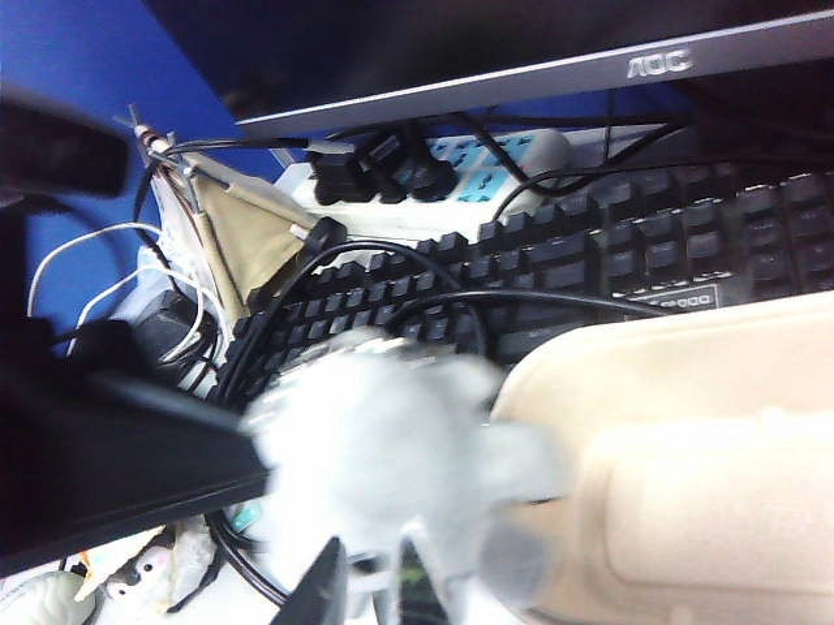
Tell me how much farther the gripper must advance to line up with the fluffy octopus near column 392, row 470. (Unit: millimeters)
Close to 45 mm.

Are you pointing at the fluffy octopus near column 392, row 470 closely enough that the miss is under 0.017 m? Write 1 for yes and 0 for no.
0

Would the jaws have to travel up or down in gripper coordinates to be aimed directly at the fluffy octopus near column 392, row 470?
Move down.

